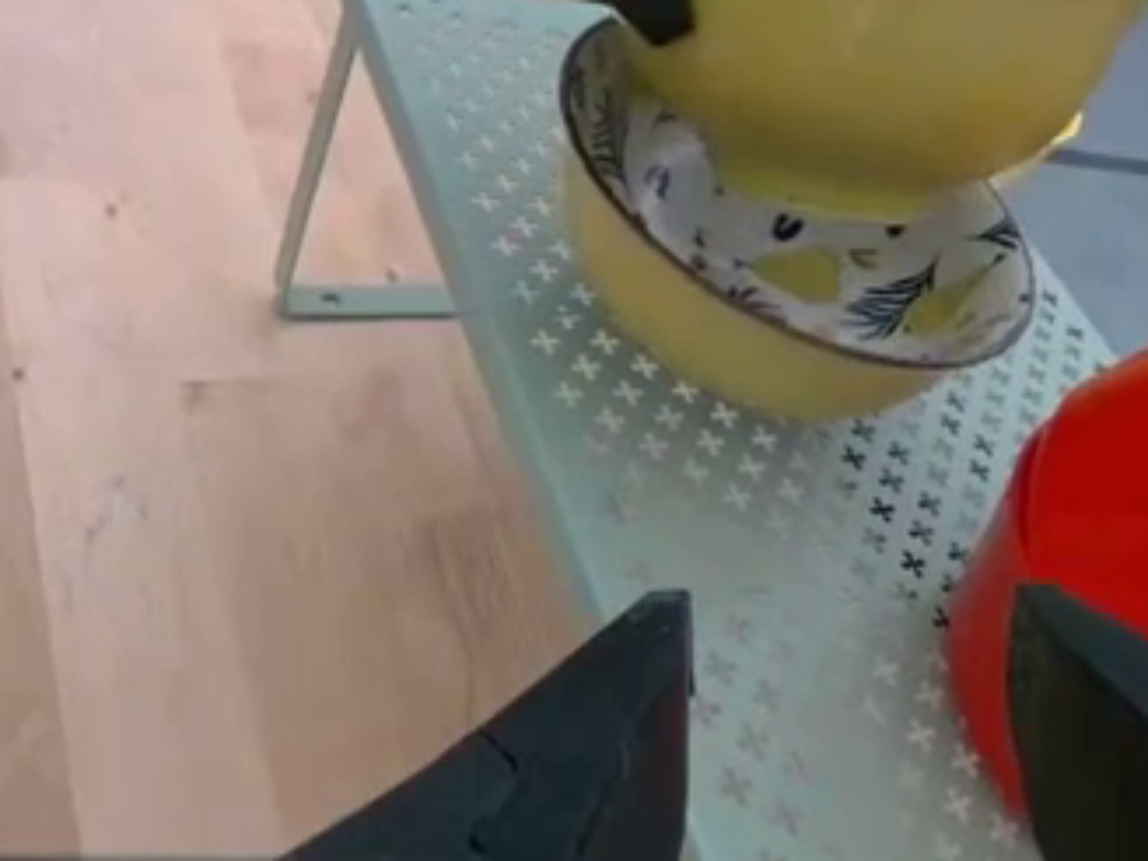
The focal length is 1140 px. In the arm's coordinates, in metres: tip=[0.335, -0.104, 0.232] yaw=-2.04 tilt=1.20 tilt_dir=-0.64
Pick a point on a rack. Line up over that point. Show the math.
Rack: at (652, 502)
Spot straight below the gripper: below the image
Gap right in the image ≈ 0.011 m
Gap up in the image ≈ 0.105 m
Image right, in the arm's axes = (cos(yaw), sin(yaw)) = (cos(-2.04), sin(-2.04)) = (-0.452, -0.892)
Image up, in the arm's axes = (-sin(yaw), cos(yaw)) = (0.892, -0.452)
Move = gap right * image right + gap up * image up = 0.011 * (-0.452, -0.892) + 0.105 * (0.892, -0.452) = (0.089, -0.057) m
New position = tip + move = (0.335, -0.104) + (0.089, -0.057) = (0.424, -0.161) m
Length of the move = sqrt(0.089^2 + (-0.057)^2) = 0.106 m
Lined up to begin with (within 0.02 m)? 0.106 >= 0.02, so no
